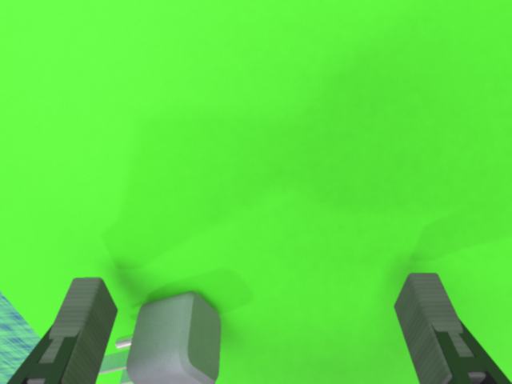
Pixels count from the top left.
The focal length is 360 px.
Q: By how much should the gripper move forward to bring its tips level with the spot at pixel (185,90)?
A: 0.5 inches.
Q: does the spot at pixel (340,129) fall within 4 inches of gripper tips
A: Yes.
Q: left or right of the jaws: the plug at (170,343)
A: Left.
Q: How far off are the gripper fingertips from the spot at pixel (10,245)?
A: 3.3 inches.
